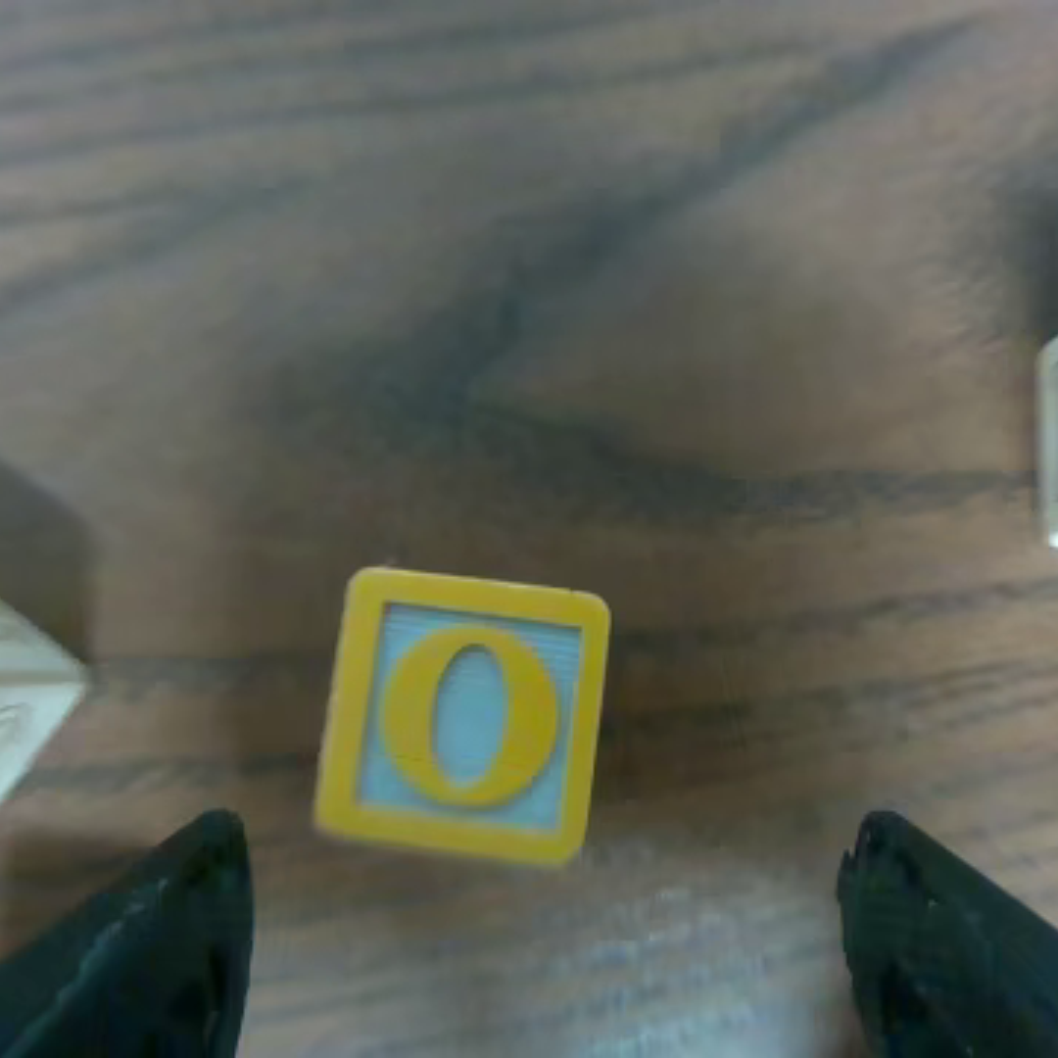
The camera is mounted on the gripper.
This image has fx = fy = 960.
A grasp on the yellow-faced block at (x=456, y=768) requires a jaw opening of about 2.9 cm.
In camera coordinates, the yellow-faced block at (x=456, y=768) has a depth of 10.5 cm.
